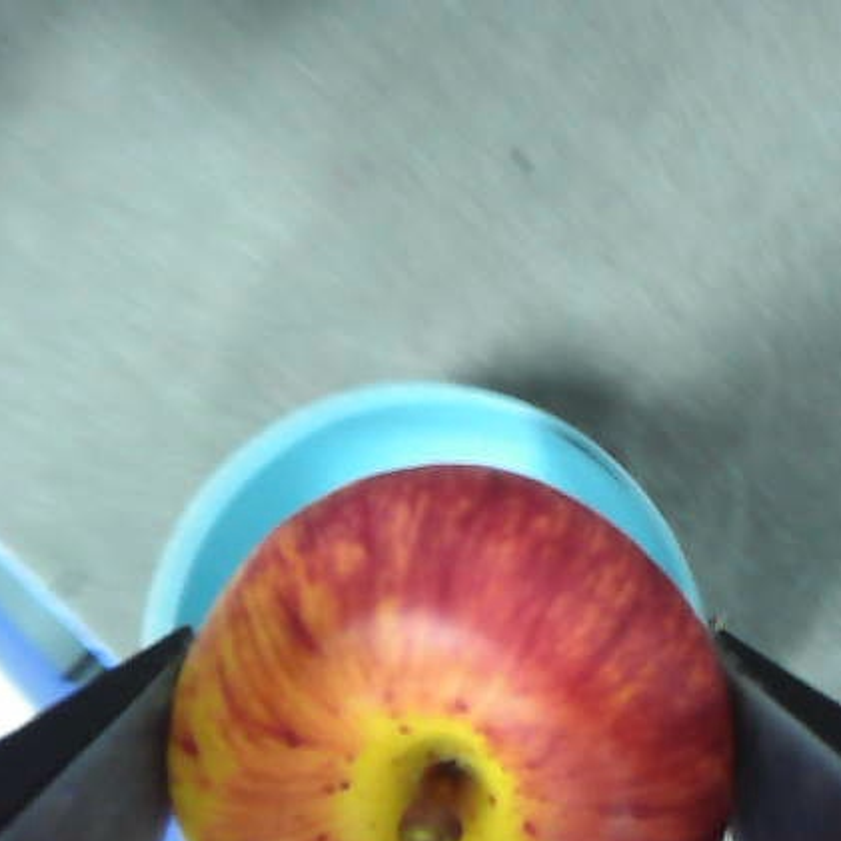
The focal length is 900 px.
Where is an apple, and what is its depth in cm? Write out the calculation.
Pixel: (446, 684)
Endpoints: (172, 712), (730, 712)
Span in the image = 730 − 172 = 558 px
Physical span ≈ 6.5 cm
Distance = focal length × physical span / span in the image = 900 × 6.5 / 558 = 10.5 cm
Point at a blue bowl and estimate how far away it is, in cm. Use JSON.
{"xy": [370, 430], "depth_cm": 21.2}
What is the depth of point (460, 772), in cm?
9.9
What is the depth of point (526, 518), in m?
0.103
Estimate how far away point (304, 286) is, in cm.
25.5
